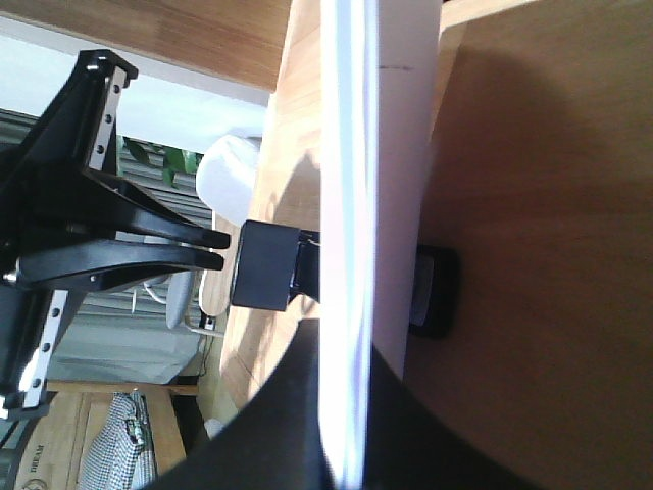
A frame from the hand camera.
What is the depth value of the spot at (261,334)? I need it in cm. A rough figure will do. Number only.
41
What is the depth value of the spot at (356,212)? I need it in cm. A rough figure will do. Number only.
8
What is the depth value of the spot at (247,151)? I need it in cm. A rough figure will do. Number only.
71
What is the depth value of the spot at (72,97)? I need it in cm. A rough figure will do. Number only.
22
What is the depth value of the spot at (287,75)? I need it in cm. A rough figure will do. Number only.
47
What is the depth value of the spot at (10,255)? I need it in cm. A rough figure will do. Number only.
19
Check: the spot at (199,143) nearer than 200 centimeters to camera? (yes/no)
Yes
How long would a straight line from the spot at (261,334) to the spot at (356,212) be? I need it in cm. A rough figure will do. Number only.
35
